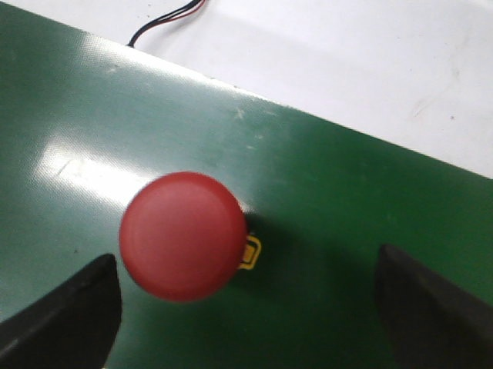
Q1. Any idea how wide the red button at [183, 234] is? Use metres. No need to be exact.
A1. 0.04

